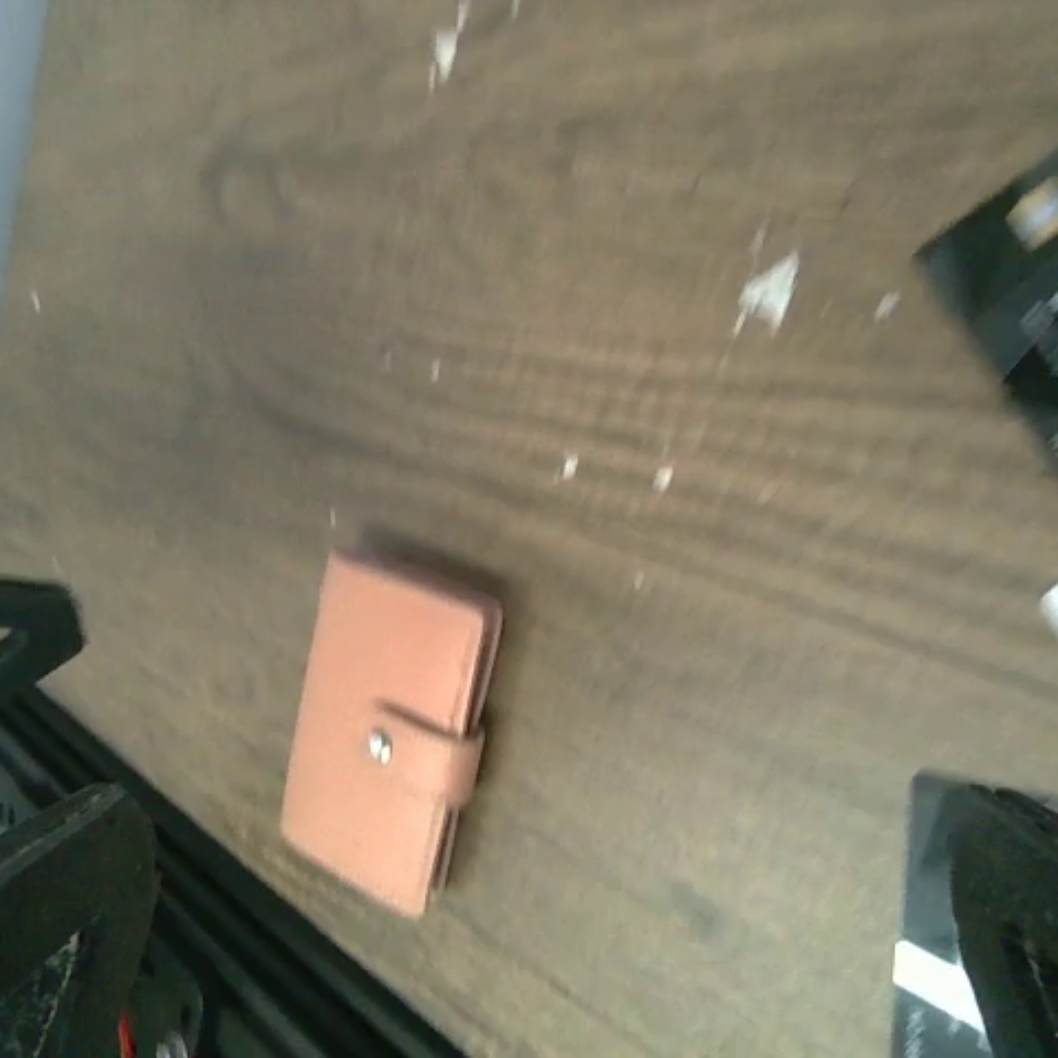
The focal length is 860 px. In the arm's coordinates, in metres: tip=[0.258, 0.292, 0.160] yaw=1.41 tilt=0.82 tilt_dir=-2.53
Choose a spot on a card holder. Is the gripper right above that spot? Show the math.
Card holder: pixel (389, 743)
Spot straight below the gripper: (901, 723)
Error right in the picture ≈ -0.154 m
Error up in the picture ≈ -0.015 m
Picture right, in the arm's axes = (cos(yaw), sin(yaw)) = (cos(1.41), sin(1.41)) = (0.160, 0.987)
Picture up, in the arm's axes = (-sin(yaw), cos(yaw)) = (-0.987, 0.160)
Move = error right × picture right + error up × picture up = -0.154 × (0.160, 0.987) + (-0.015) × (-0.987, 0.160) = (-0.010, -0.154) m
Goal = tip + move = (0.258, 0.292) + (-0.010, -0.154) = (0.248, 0.138) m
Distance to move = √((-0.010)² + (-0.154)²) = 0.154 m
Lined up (within 0.02 m)? 0.154 ≥ 0.02, so no
